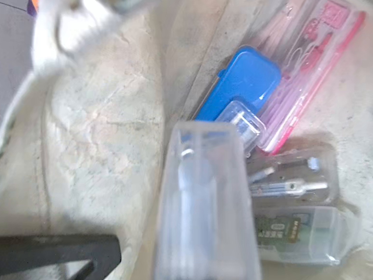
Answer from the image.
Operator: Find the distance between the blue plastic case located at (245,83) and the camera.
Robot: 224 mm
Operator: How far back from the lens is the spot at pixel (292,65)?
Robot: 220 mm
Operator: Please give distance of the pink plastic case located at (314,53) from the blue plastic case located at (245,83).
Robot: 51 mm
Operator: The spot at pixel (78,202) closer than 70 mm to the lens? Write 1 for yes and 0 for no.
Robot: 0
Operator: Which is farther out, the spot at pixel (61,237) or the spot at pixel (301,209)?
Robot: The spot at pixel (301,209)
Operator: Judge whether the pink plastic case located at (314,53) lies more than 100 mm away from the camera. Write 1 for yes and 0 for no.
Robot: 1
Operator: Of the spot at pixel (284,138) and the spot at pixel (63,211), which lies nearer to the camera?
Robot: The spot at pixel (63,211)
